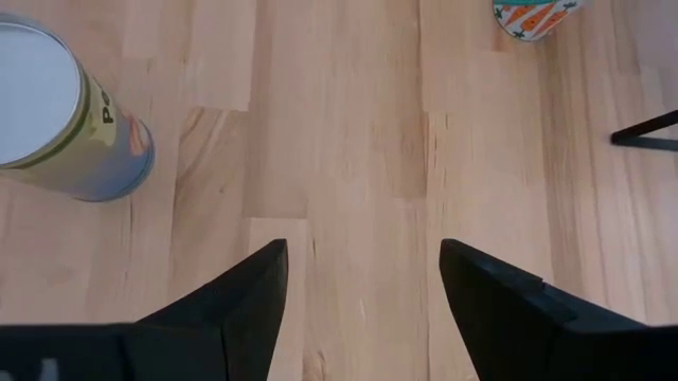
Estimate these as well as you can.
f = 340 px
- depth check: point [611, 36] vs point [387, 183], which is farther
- Point [611, 36].
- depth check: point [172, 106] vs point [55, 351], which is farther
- Point [172, 106].
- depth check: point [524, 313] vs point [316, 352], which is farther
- Point [316, 352].
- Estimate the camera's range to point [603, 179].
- 30.8 cm.
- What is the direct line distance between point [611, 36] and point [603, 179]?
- 15.0 cm.
